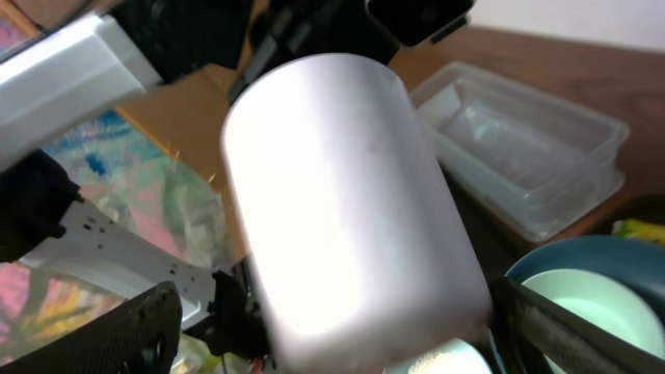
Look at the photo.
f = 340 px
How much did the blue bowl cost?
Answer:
I can't tell from the photo.
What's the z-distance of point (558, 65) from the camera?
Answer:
About 59.8 cm
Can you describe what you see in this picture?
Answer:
A blurry white cylindrical object fills the middle of the view, with a clear container on a brown surface and a blue bowl to the right, and white and black robot arm parts in front of a colourful surface to the left.
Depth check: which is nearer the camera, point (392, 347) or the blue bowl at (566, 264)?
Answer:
Point (392, 347)
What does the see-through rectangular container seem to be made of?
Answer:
It seems to be made of clear plastic.
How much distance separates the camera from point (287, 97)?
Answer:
About 10.2 cm
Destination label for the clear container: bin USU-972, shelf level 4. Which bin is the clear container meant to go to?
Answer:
It is meant to go to bin USU-972.
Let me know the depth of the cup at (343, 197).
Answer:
About 8.8 cm
